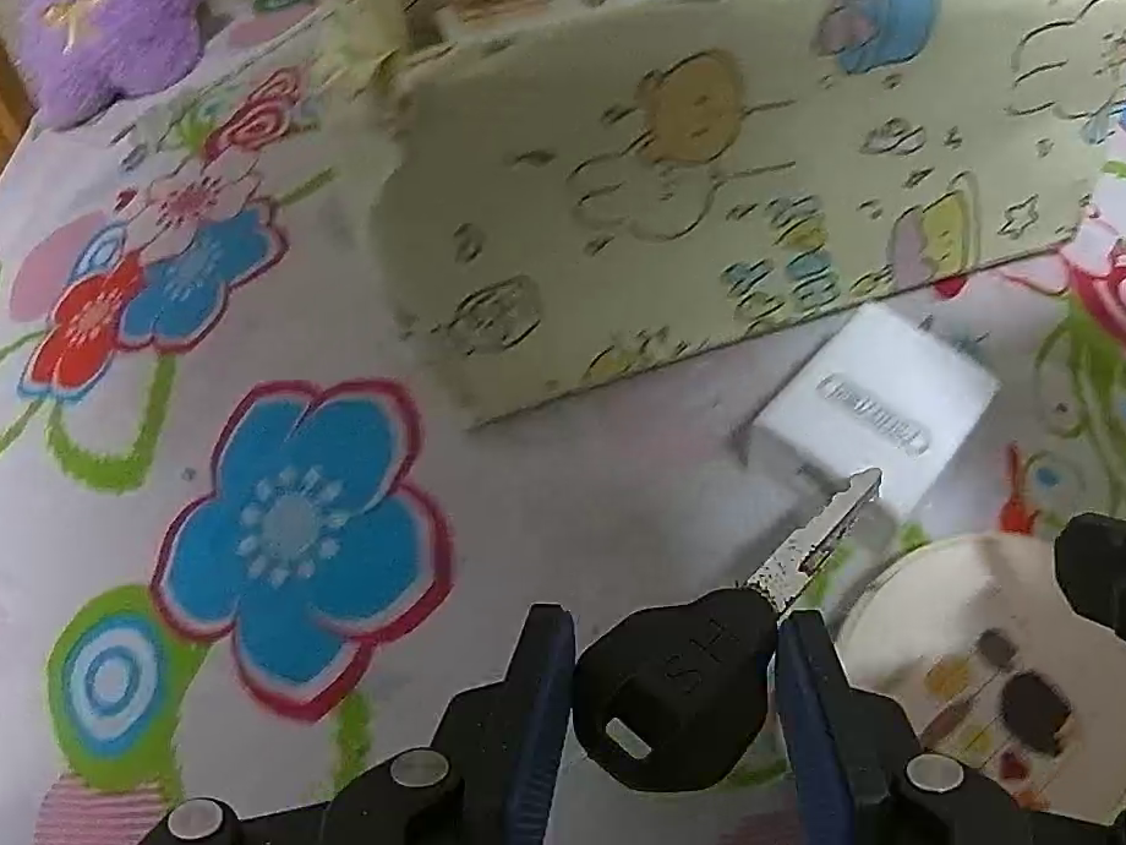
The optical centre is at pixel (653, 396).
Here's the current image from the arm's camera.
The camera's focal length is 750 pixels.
in camera coordinates (x right, y forward, z up), what is the position of the white plug adapter? use cm.
[4.3, 15.5, 0.4]

